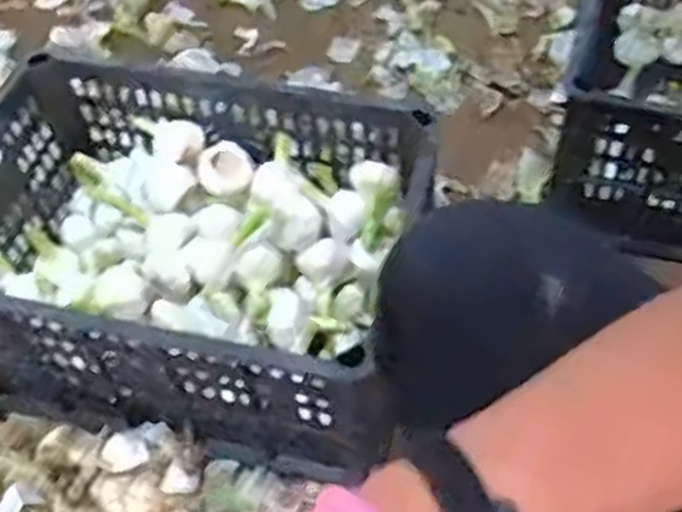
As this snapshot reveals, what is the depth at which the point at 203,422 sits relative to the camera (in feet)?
2.723

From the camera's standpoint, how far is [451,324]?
0.479 metres

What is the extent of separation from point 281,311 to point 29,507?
28.0 cm

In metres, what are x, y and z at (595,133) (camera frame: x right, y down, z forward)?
(0.264, -0.127, 0.889)

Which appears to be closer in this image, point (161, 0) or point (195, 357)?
point (195, 357)

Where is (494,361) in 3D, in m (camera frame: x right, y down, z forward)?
(0.084, 0.057, 0.481)

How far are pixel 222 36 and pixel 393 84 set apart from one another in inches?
10.22

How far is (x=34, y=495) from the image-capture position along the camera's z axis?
2.721 feet

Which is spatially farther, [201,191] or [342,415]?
[201,191]

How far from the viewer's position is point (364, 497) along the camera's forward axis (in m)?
0.353

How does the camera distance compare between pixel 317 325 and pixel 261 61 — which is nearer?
pixel 317 325

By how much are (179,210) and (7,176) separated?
0.181 metres

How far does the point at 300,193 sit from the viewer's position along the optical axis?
0.869 metres

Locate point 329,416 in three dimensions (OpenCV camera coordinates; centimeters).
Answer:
(-0.9, 13.5, 75.0)

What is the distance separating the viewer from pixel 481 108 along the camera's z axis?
3.779 feet

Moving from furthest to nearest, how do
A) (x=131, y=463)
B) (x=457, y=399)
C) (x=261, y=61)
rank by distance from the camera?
(x=261, y=61)
(x=131, y=463)
(x=457, y=399)

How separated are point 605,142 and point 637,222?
127 mm

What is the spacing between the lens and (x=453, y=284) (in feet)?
1.532

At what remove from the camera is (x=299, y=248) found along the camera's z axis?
34.79 inches

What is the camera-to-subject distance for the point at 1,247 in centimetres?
90.9

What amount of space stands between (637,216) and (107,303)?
0.575 m

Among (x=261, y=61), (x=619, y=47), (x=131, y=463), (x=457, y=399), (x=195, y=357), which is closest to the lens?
(x=457, y=399)
